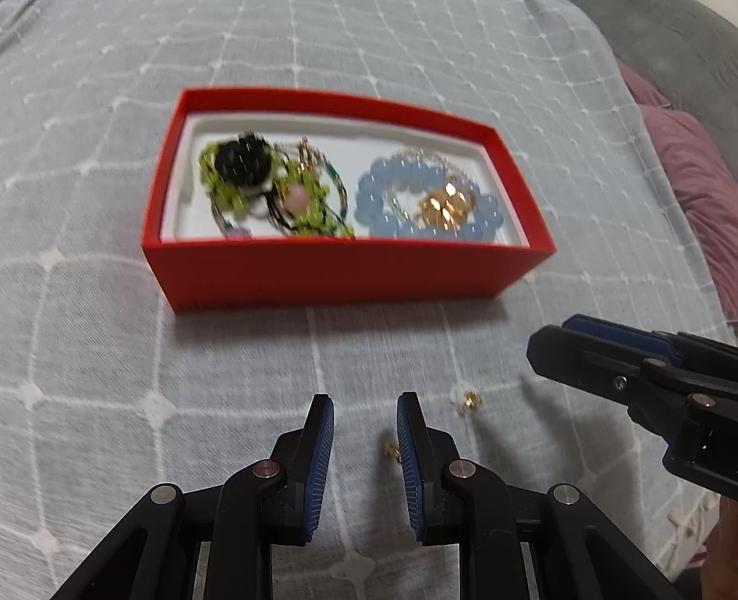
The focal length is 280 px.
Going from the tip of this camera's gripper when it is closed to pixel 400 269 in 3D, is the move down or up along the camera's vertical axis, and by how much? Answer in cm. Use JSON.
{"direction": "up", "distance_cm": 5.1}

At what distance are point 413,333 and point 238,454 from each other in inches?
3.95

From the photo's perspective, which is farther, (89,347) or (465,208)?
(465,208)

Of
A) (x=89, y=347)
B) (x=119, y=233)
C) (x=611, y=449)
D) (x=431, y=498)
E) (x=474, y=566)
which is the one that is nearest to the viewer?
(x=474, y=566)

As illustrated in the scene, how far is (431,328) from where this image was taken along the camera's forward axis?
0.174 meters

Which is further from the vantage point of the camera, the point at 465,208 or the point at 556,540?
the point at 465,208

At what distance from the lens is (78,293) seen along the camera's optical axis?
0.119 metres

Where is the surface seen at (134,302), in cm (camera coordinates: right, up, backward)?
(-10.8, 0.4, -12.9)

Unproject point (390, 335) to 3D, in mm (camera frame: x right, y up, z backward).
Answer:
(10, -13, -165)

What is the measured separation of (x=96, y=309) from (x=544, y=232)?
0.732ft

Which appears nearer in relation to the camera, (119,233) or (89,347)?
(89,347)

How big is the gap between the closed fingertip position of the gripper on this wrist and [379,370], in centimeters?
2.6

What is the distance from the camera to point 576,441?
168 mm

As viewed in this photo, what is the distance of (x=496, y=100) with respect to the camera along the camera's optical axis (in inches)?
13.30

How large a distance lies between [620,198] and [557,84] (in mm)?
292

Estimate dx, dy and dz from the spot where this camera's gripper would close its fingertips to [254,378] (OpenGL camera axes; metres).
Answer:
(-0.048, 0.006, -0.005)

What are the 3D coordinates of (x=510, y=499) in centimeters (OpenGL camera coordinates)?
(3.2, -4.3, -6.4)

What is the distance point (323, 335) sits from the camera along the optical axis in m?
0.154

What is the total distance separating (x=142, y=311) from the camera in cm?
12.9

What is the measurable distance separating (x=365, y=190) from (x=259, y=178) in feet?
0.156

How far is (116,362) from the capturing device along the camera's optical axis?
116 mm

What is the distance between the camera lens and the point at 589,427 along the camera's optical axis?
176 mm

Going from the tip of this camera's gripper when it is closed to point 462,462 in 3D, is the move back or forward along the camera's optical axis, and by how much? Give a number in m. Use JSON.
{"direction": "back", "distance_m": 0.052}

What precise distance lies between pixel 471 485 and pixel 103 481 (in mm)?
140

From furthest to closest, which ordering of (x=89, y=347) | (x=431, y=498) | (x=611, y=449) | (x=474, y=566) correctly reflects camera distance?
1. (x=611, y=449)
2. (x=89, y=347)
3. (x=431, y=498)
4. (x=474, y=566)

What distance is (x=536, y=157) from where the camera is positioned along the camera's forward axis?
0.297 meters

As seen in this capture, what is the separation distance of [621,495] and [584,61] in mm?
709
